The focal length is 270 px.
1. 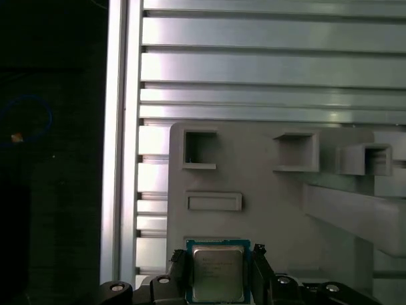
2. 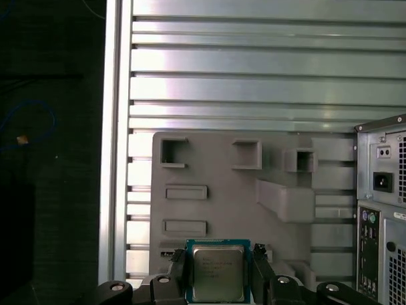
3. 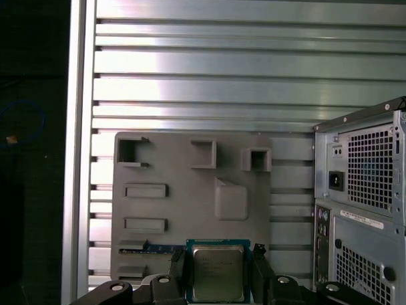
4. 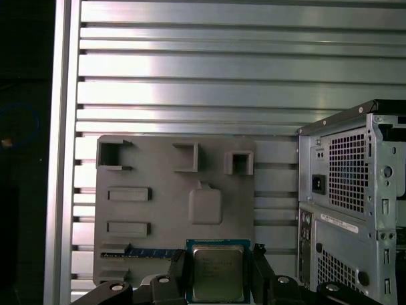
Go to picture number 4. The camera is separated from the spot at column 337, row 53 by 15.1 inches.
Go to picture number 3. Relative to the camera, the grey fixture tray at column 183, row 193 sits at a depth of 14.4 inches.
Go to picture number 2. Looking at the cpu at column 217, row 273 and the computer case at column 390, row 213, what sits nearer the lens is the cpu.
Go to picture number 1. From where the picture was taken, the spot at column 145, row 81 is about 11.4 inches away.
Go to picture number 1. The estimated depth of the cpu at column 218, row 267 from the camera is 5.8 inches.
